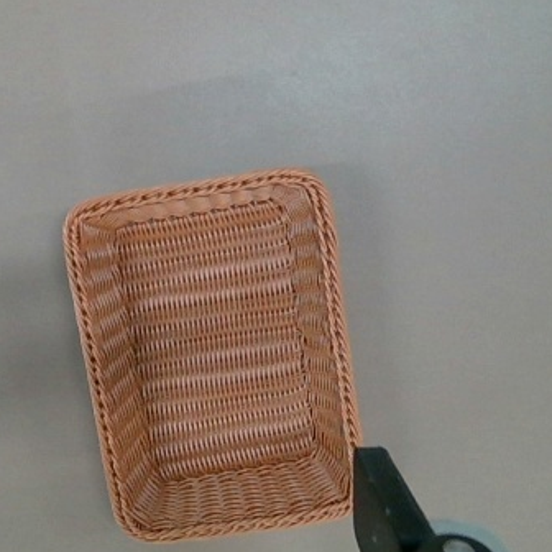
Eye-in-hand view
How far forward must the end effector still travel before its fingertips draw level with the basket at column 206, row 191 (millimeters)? 416
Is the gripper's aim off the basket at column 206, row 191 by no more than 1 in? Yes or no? no
